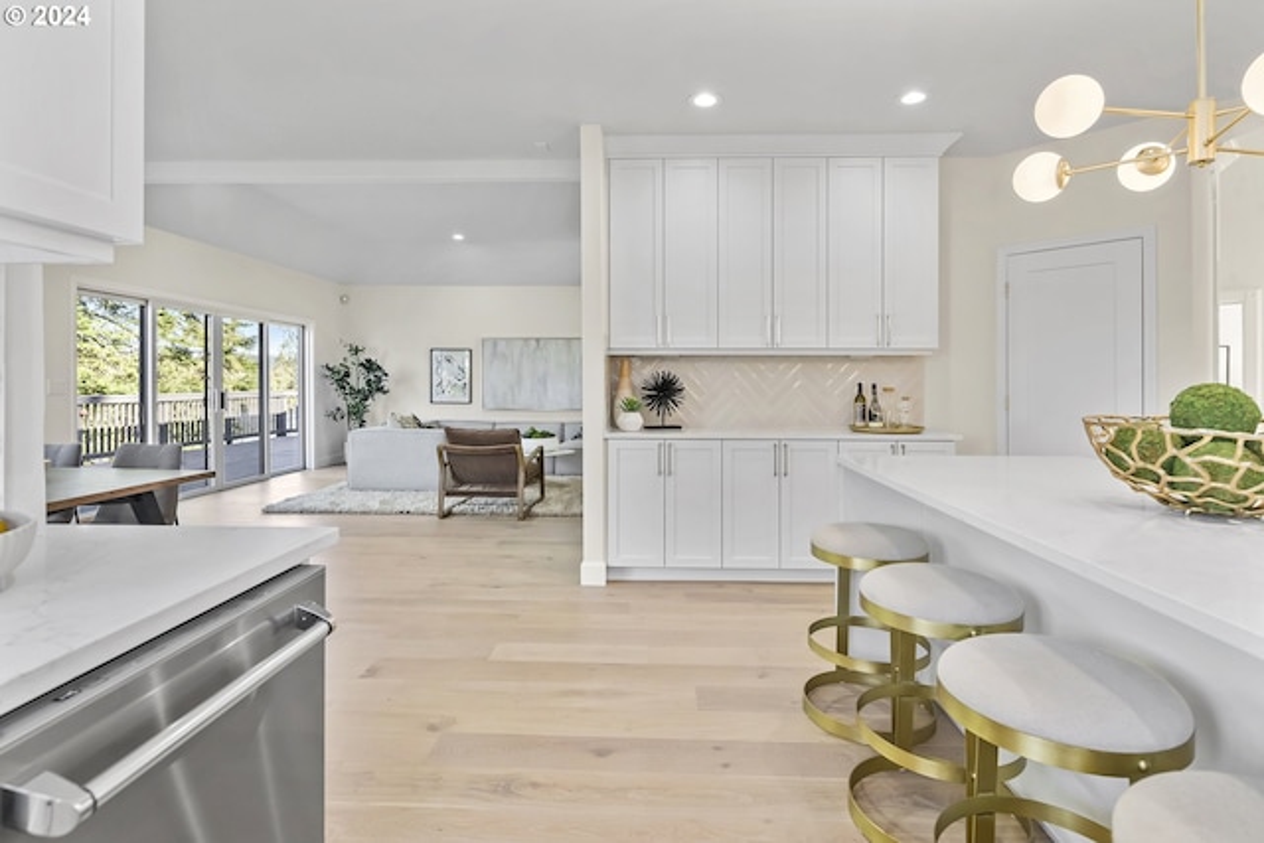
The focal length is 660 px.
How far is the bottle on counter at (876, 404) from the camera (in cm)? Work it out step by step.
Edge pixels: (876, 383), (876, 424)
Real size ≈ 25.9 cm
Size in the image = 424 - 383 = 41 px
Distance from the camera = focal length × real size / size in the image = 660 × 25.9 / 41 = 416.9 cm
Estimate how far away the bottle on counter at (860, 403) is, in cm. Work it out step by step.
Edge pixels: (861, 381), (859, 425)
Real size ≈ 27.9 cm
Size in the image = √((861 - 859)² + (425 - 381)²) = 44 px
Distance from the camera = focal length × real size / size in the image = 660 × 27.9 / 44 = 418.5 cm
